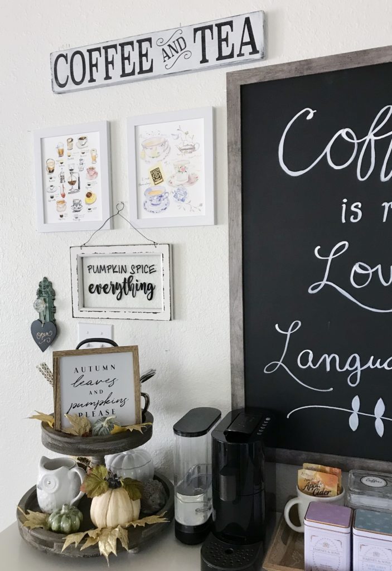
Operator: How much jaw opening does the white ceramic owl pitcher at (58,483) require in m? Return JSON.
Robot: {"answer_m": 0.11}
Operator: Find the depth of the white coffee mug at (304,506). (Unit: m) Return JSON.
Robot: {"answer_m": 1.63}
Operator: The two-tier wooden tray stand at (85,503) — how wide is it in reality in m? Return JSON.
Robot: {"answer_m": 0.40}
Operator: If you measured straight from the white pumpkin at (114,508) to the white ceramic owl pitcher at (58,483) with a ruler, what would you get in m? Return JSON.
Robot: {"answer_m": 0.16}
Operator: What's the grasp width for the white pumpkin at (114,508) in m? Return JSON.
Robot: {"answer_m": 0.12}
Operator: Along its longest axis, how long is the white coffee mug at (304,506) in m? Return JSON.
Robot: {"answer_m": 0.15}
